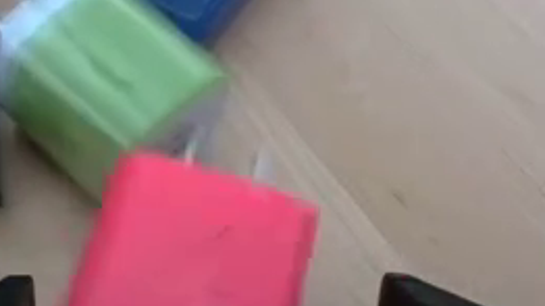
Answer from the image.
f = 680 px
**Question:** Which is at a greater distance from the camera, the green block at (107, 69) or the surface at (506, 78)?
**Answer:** I'd go with the surface at (506, 78).

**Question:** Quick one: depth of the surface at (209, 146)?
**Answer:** Depth: 14.0 cm.

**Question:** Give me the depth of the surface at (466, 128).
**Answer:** About 15.7 cm from the camera.

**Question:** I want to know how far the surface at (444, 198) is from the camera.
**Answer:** It's roughly 14.7 cm from the lens.

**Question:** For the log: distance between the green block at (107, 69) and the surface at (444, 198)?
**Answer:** Approximately 7.5 cm.

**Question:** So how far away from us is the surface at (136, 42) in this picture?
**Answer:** That's 11.3 cm.

